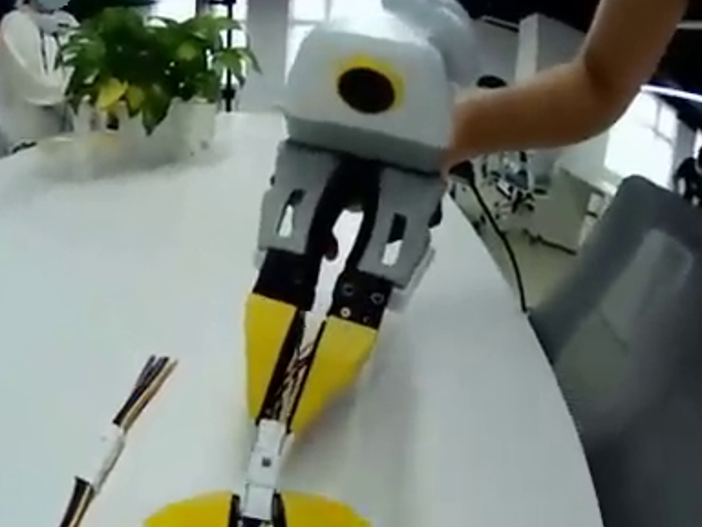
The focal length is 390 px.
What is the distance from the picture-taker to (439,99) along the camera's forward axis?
14.4cm

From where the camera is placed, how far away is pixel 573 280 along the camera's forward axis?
0.302 metres

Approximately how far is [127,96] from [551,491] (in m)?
0.701

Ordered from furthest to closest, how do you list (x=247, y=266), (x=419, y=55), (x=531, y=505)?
1. (x=247, y=266)
2. (x=531, y=505)
3. (x=419, y=55)

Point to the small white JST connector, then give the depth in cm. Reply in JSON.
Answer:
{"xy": [265, 452], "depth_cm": 12.3}

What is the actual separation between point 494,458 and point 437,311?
144 millimetres

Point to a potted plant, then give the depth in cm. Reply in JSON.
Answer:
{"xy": [152, 57], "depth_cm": 52.9}

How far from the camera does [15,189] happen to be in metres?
0.484

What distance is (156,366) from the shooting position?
7.72 inches

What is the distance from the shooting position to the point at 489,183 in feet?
11.945

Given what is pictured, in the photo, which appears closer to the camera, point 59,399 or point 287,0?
point 59,399

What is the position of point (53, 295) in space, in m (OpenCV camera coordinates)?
(-0.232, 0.020, 0.236)

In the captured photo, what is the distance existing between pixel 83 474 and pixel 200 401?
0.075 metres

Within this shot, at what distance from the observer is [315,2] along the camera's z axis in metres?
4.684

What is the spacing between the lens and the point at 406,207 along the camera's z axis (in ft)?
0.573

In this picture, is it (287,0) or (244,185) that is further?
(287,0)

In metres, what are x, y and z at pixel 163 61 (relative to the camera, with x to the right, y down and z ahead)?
(-0.296, -0.363, 0.540)

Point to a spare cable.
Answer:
[99,473]

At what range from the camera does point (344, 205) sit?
0.195 m

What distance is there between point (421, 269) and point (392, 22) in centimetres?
10.9
